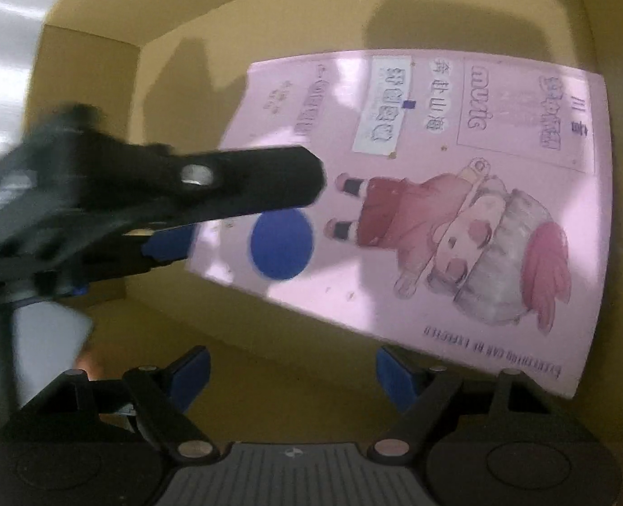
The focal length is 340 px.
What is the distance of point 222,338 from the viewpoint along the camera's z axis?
187 mm

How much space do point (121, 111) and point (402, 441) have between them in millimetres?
275

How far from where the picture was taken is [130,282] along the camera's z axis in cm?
23.7

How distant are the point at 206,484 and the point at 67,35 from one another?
0.28 meters

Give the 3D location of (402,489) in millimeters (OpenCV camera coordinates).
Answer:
(15, 37, 42)

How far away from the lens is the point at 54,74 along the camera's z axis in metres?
0.16

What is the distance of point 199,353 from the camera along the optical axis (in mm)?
110

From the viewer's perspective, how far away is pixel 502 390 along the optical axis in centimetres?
7.1

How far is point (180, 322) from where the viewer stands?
206 millimetres

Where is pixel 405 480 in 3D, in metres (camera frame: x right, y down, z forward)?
(0.016, 0.037, 0.044)

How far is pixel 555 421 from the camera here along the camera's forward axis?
0.05 meters

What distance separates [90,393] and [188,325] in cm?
14.1

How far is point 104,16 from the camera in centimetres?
14.8

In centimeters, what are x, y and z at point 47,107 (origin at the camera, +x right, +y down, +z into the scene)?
(-18.6, -10.9, 16.6)

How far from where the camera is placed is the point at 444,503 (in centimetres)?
3.8

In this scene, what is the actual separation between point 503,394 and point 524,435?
18mm

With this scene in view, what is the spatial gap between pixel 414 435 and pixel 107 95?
280 mm
